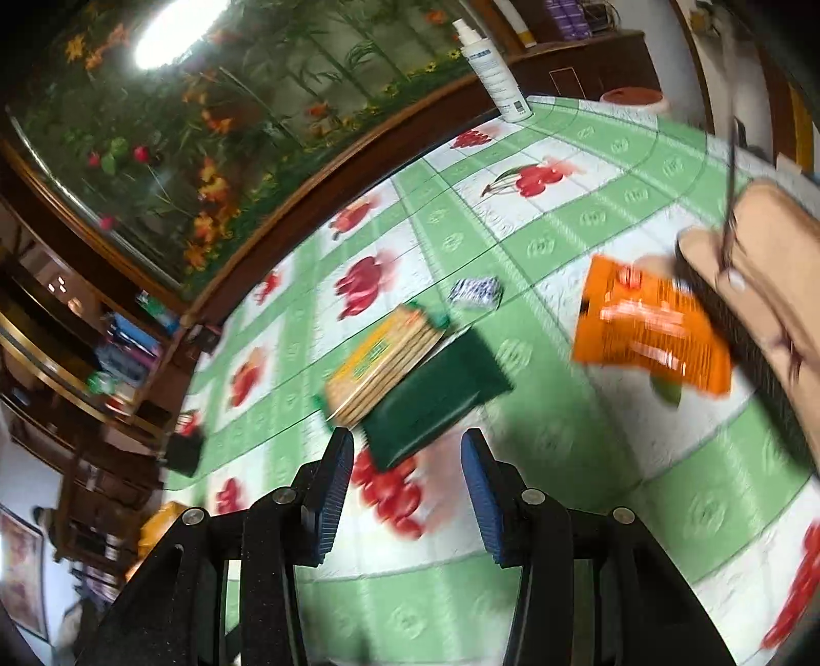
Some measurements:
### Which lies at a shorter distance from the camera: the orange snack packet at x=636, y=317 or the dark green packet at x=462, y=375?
the orange snack packet

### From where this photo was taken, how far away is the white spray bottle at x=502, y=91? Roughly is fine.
30 cm

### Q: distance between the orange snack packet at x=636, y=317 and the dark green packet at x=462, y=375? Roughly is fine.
10 cm

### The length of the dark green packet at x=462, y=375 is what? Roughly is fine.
9 cm

